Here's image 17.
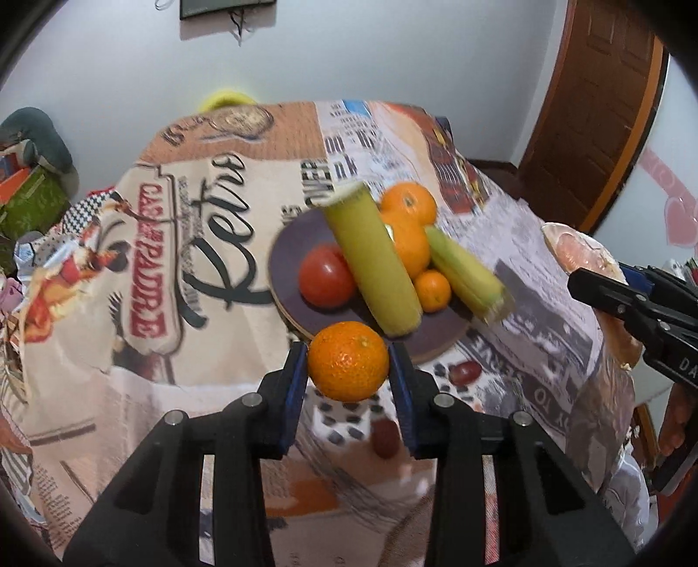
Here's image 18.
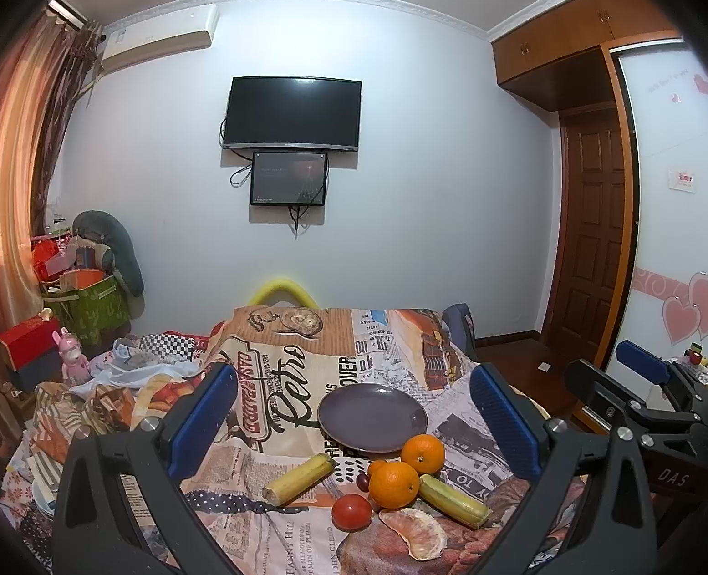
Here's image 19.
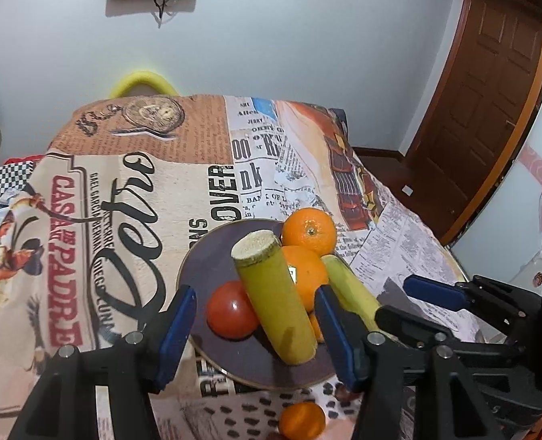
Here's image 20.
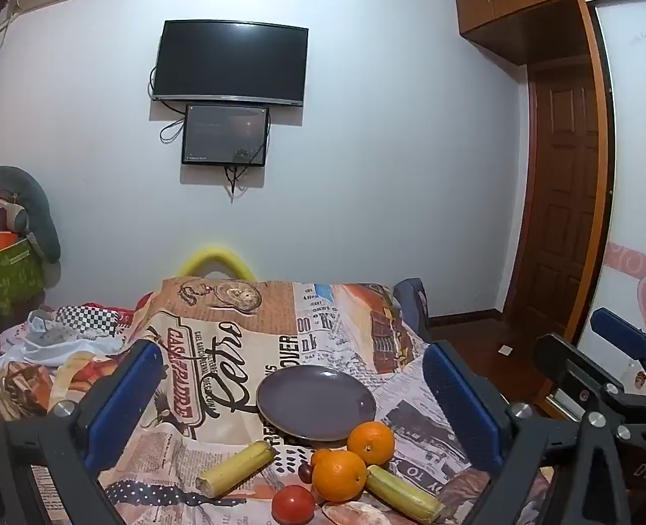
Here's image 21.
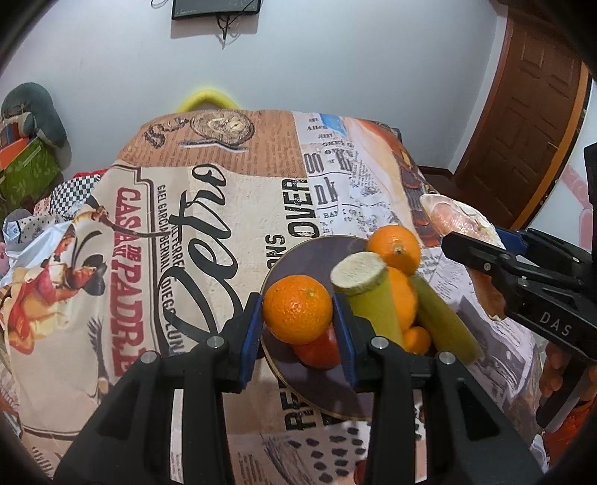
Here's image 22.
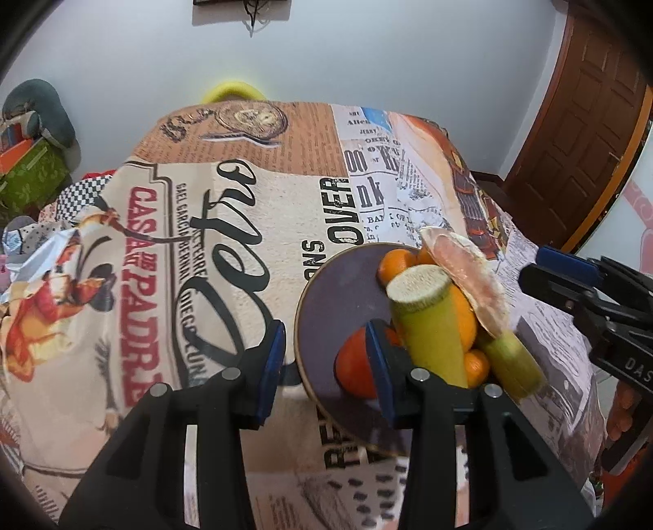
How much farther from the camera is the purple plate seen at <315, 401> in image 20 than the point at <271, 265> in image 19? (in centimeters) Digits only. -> 32.6
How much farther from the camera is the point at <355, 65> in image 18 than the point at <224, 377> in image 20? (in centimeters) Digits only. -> 76.5
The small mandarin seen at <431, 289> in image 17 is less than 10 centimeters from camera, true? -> no
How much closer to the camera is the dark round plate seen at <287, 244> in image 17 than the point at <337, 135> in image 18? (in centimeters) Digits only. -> 108.1
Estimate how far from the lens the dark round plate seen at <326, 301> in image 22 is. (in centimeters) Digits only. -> 19.2
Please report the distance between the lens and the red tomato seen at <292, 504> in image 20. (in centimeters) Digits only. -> 25.7
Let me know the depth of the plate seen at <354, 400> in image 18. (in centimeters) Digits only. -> 50.8
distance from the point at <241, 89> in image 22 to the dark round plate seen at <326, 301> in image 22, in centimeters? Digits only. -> 109.5
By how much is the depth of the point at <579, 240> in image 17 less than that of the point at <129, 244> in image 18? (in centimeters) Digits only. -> 106.8
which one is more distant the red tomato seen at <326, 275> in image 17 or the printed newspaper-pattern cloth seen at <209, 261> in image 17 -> printed newspaper-pattern cloth
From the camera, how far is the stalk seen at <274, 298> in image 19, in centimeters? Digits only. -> 16.6
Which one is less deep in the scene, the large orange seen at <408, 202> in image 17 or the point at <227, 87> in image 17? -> large orange seen at <408, 202> in image 17
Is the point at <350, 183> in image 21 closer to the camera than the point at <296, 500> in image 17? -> no
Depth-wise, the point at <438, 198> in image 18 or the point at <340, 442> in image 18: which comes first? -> point at <340, 442> in image 18
